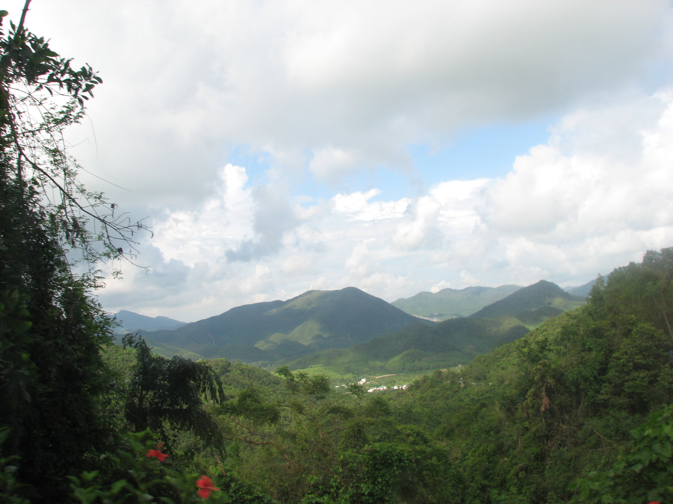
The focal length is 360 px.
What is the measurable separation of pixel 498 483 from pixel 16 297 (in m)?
25.3

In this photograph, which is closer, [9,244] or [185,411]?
[9,244]

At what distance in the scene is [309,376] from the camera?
21.2 metres

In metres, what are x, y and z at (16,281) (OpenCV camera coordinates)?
(-3.74, 0.35, 4.22)

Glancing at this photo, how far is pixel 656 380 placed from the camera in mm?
21359

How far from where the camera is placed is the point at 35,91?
16.5 ft

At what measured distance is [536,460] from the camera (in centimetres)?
2200

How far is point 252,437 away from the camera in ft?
51.7

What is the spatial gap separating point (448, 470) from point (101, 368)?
14679 millimetres

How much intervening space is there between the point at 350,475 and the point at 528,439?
748 inches

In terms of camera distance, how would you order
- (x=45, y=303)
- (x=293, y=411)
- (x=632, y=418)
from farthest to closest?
(x=632, y=418)
(x=293, y=411)
(x=45, y=303)

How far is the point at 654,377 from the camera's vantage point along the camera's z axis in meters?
21.4

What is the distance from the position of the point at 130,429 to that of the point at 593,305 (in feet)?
136

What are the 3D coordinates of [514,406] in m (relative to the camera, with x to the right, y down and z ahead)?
(14.44, 12.49, 29.19)

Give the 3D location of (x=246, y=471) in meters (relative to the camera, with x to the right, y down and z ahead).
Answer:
(-3.04, 7.46, 12.24)

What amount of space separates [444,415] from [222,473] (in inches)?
1618

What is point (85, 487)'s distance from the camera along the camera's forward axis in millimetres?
2510

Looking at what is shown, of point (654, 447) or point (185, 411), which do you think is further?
point (185, 411)

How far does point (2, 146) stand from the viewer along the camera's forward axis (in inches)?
181

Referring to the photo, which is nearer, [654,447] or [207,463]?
[654,447]

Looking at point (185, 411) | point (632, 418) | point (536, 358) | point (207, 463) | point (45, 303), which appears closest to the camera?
point (45, 303)

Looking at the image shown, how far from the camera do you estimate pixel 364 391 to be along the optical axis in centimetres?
2072

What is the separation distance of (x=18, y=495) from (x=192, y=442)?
839cm
